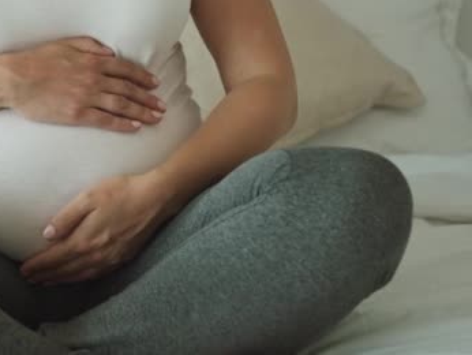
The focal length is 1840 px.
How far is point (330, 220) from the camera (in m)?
1.57
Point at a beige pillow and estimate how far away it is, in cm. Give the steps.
Location: (315, 63)
Edge pixels: (184, 33), (422, 93)
Span in pixels = √((422 − 184)² + (93 − 33)²) = 245 px
True span ≈ 34.0 cm
Depth = focal length × true span ÷ span in pixels = 1840 × 34.0 ÷ 245 = 255.3 cm
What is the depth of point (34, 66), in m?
1.76
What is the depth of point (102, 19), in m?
1.81
